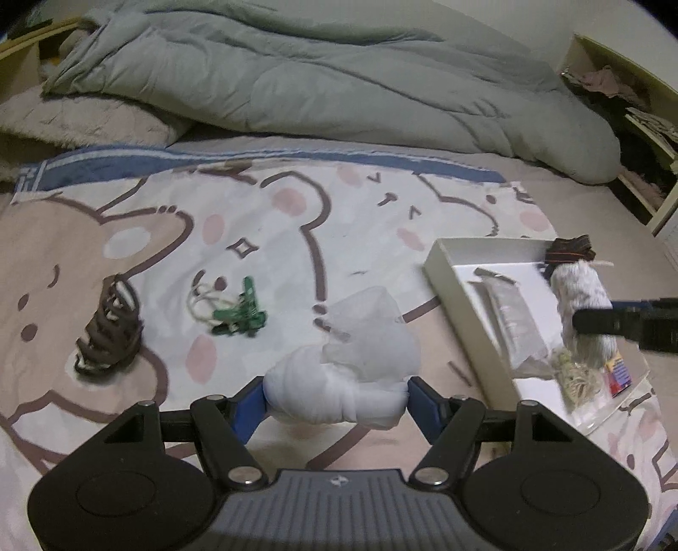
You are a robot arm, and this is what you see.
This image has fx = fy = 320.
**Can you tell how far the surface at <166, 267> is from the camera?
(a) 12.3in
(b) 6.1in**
a

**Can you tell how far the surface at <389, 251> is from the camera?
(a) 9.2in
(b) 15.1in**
b

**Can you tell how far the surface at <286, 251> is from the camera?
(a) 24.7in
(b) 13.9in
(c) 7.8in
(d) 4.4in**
b

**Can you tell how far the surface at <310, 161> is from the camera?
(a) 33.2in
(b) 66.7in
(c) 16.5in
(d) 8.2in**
c

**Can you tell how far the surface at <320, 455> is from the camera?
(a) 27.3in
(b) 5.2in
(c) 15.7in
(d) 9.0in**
d

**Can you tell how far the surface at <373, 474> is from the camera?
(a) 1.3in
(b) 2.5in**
b

